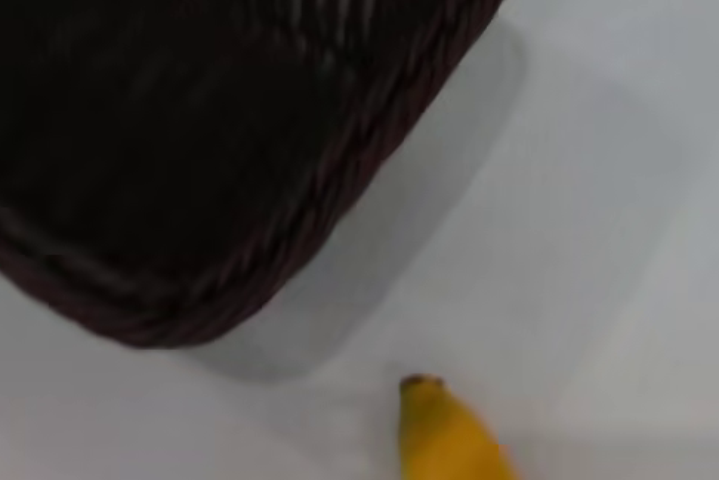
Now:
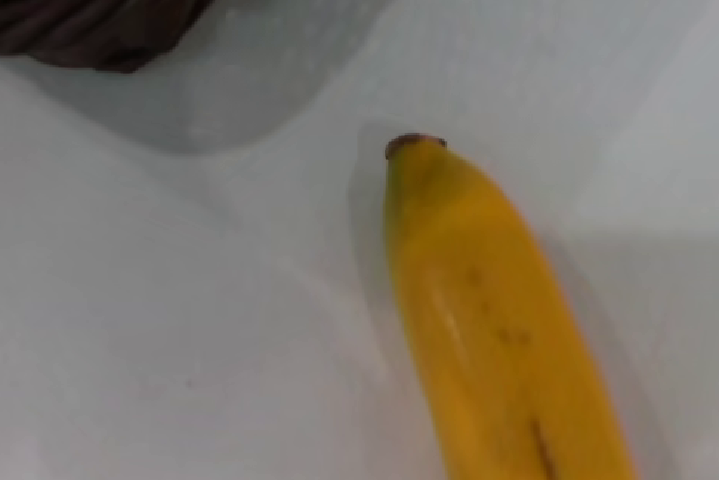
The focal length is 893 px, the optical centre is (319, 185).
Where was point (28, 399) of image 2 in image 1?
out of view
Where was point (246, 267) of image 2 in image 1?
[300, 467]
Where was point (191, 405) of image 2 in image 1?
out of view
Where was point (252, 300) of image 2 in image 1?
out of view
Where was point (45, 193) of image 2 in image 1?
[156, 408]
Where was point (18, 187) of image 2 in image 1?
[137, 403]
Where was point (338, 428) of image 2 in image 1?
out of view
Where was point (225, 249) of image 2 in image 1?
[285, 452]
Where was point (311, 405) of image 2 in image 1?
out of view
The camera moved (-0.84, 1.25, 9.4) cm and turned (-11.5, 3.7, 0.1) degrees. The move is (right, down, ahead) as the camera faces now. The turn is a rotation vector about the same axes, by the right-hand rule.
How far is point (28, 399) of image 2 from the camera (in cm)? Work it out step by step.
In image 1: out of view, so can't triangulate
Depth ≈ 22.0 cm
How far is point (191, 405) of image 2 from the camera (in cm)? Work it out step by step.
In image 1: out of view, so can't triangulate
Depth ≈ 21.9 cm
